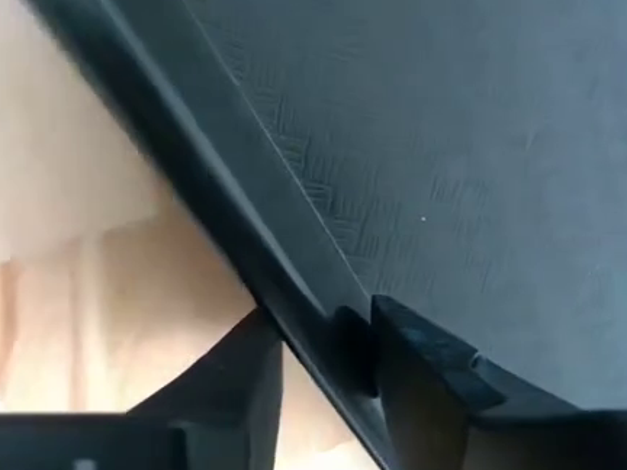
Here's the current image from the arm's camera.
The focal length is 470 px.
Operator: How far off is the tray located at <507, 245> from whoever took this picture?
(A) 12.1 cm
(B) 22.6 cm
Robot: (A) 12.1 cm
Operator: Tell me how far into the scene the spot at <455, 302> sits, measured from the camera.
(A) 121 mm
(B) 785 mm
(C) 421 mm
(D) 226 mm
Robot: (A) 121 mm
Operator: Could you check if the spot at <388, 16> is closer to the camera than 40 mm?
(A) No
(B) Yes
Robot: (A) No
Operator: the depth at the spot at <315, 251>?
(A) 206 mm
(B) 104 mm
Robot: (B) 104 mm
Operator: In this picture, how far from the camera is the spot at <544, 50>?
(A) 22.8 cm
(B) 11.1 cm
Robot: (B) 11.1 cm
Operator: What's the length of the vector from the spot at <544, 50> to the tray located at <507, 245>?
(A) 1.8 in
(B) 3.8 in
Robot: (A) 1.8 in
